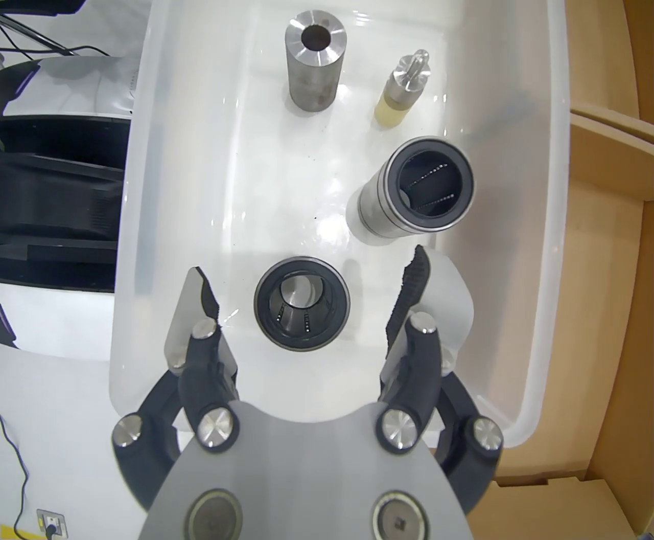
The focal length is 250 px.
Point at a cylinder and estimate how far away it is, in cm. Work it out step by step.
Position in the image: (314, 62)
Opposite edges: (286, 60), (343, 60)
Size in the image = 343 - 286 = 57 px
Real size ≈ 3.4 cm
Distance from the camera = focal length * real size / size in the image = 250 * 3.4 / 57 = 14.9 cm
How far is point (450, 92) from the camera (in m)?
0.192
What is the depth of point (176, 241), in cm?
18.8
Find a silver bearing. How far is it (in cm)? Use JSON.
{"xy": [413, 189], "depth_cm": 17.8}
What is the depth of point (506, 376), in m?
0.123
